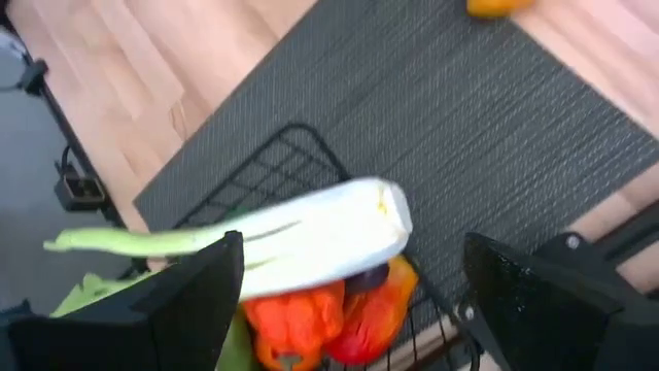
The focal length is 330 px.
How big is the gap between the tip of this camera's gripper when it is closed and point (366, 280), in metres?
0.184

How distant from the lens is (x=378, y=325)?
1.009 feet

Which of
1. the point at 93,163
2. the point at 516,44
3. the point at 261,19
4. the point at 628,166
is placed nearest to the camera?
the point at 628,166

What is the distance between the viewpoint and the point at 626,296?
0.065 metres

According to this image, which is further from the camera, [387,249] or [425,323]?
[425,323]

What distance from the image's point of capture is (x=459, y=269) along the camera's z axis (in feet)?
1.087

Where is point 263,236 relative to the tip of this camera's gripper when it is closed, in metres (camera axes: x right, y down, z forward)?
(-0.054, 0.015, 0.118)

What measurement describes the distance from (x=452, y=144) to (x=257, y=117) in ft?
0.756

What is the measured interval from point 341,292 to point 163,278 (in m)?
0.221

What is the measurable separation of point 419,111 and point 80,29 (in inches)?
21.61

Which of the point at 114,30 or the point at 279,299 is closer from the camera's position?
the point at 279,299

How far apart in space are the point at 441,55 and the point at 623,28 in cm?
15.9

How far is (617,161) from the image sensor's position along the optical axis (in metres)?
0.297

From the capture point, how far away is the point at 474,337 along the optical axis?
11.93 inches

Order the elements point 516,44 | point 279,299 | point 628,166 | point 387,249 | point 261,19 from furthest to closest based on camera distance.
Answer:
point 261,19 → point 516,44 → point 628,166 → point 279,299 → point 387,249

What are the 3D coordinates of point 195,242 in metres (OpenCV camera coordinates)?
(-0.099, 0.041, 0.251)

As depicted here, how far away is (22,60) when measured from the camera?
56.6cm

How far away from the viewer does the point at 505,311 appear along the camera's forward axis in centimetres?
8.6

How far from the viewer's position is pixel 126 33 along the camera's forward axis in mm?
495

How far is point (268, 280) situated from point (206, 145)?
0.271 meters

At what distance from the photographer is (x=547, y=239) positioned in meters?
0.310

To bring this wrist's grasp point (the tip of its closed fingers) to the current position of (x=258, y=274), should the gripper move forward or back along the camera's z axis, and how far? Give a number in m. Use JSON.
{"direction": "forward", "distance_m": 0.115}

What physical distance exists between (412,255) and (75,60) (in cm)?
58.8

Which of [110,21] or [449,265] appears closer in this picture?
[449,265]

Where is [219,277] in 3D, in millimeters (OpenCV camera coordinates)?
(-27, 23, 85)

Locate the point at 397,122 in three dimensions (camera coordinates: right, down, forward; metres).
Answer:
(0.077, -0.071, 0.360)

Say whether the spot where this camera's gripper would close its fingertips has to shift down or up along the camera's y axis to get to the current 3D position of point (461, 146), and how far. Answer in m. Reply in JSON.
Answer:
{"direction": "up", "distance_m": 0.060}
